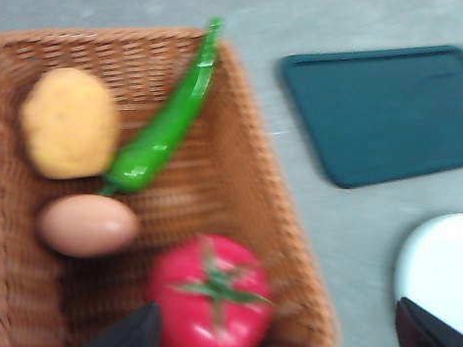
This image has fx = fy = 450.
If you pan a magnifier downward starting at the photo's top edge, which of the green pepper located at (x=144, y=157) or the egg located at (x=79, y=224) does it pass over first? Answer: The green pepper.
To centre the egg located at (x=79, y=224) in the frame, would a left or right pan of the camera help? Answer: Left.
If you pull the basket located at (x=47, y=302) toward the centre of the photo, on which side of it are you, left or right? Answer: Right.
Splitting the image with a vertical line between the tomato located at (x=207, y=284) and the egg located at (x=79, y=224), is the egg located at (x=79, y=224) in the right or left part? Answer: Left.
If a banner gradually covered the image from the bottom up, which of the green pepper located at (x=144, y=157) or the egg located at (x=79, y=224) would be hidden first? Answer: The egg.
